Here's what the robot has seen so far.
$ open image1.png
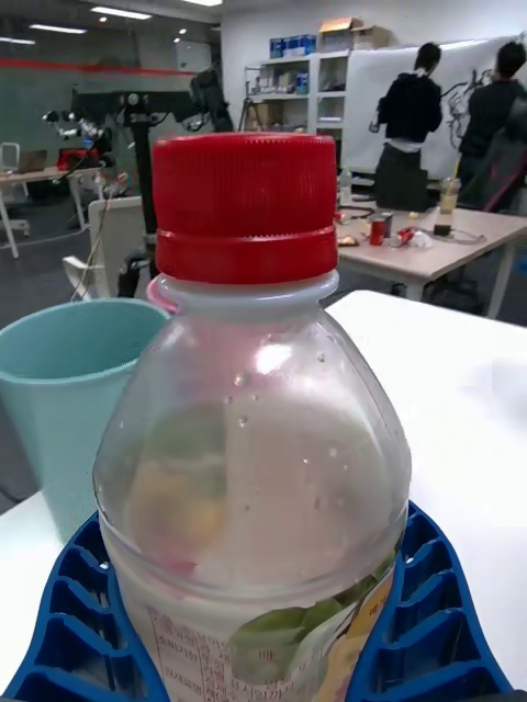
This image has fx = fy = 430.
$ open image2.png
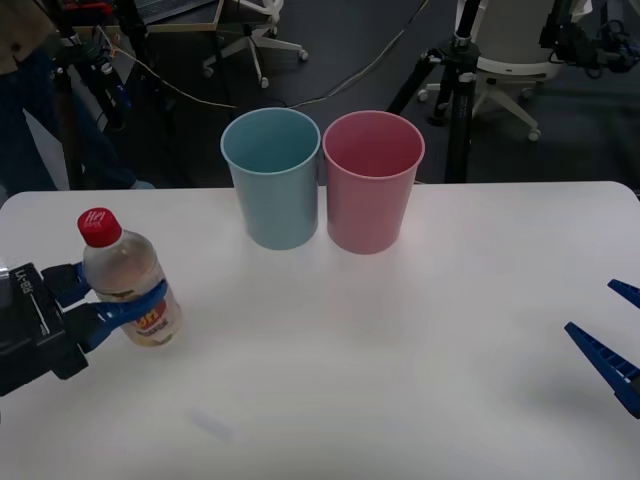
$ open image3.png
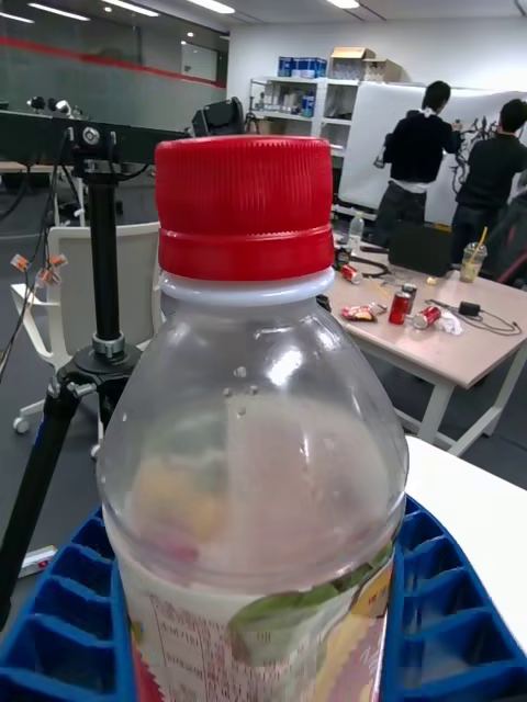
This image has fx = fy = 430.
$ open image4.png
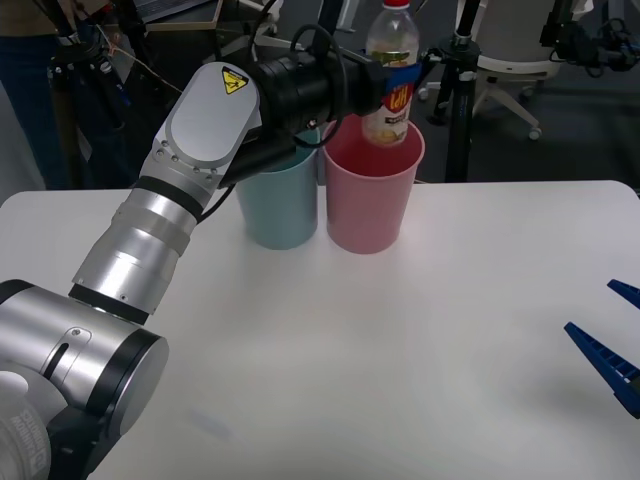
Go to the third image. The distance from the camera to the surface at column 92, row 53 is 20.0 feet.
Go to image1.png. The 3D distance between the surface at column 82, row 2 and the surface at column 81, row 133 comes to 8.1 feet.
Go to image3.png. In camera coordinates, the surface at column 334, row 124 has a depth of 21.0 feet.
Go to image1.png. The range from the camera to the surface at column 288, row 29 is 22.1 feet.
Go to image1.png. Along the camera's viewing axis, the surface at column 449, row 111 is 17.4 feet out.
